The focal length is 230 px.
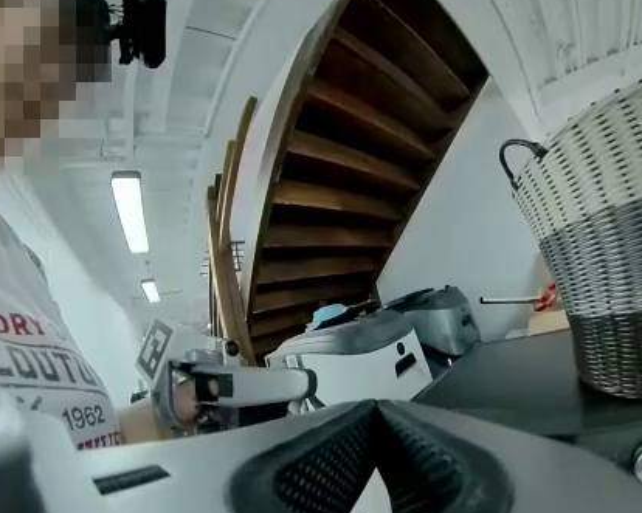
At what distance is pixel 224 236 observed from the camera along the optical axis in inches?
66.09

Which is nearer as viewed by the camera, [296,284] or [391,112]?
[391,112]

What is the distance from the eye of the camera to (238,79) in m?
1.102

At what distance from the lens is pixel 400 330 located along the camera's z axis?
88.1 centimetres

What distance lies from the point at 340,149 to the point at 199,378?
4.505 ft

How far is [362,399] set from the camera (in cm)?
69.3

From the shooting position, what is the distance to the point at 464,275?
5.102 feet

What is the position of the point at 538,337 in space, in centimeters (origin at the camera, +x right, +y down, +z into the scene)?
(68.1, 25.1, 50.8)

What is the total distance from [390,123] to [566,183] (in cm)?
135.0

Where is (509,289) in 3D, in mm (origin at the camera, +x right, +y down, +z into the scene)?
(1317, 212, 1294)

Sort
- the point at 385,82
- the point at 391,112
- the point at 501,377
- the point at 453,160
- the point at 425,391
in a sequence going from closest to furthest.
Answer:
the point at 501,377 → the point at 425,391 → the point at 385,82 → the point at 391,112 → the point at 453,160

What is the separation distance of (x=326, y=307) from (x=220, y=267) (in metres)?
0.928

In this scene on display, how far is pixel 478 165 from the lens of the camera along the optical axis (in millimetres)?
1412

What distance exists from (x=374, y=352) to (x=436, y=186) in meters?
1.482

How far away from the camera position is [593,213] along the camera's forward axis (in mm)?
176

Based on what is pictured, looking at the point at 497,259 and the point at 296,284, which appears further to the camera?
the point at 296,284

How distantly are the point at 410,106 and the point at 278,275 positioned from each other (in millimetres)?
1399

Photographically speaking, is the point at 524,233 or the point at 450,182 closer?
the point at 524,233

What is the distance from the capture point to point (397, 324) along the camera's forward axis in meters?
0.892

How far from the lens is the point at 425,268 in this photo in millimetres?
1808

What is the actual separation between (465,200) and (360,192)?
0.797 meters

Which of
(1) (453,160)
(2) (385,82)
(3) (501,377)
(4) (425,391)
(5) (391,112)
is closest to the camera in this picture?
(3) (501,377)

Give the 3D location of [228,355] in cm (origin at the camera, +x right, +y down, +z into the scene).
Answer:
(-10.0, 10.0, 23.4)
